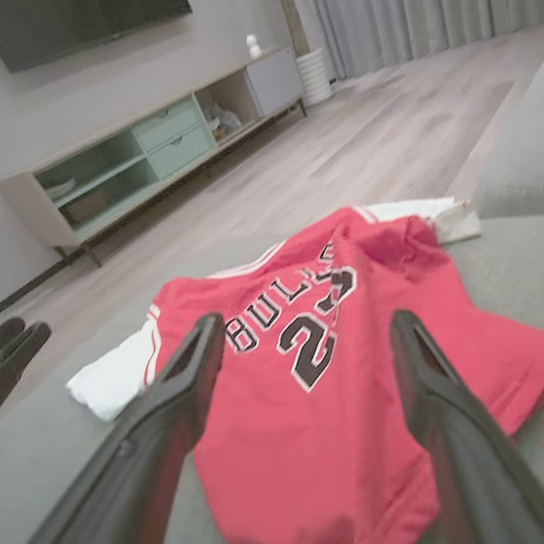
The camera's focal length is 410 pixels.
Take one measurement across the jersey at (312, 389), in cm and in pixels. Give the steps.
Actual span ≈ 25.5 cm
Edge pixels: (209, 503), (441, 248)
Span in pixels = √((441 − 209)² + (503 − 248)²) = 345 px
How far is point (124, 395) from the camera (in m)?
0.39
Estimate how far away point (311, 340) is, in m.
0.32
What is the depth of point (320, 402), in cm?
25.5
